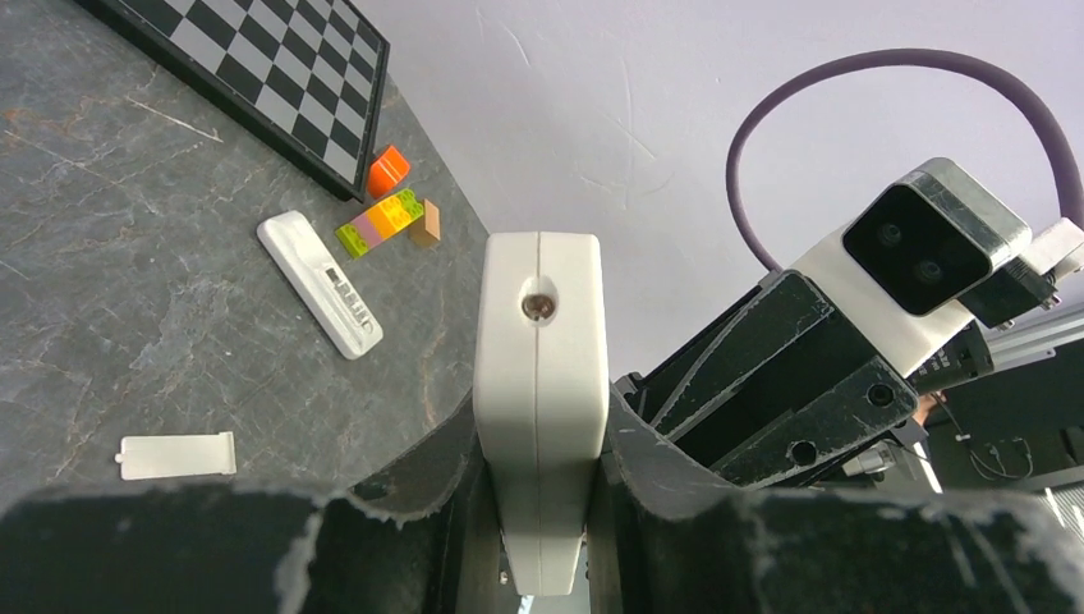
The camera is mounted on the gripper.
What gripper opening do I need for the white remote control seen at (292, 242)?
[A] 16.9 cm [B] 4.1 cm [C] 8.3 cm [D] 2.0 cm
B
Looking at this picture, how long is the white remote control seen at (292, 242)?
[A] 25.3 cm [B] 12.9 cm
B
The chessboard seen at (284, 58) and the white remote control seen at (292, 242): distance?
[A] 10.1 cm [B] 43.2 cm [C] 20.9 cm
C
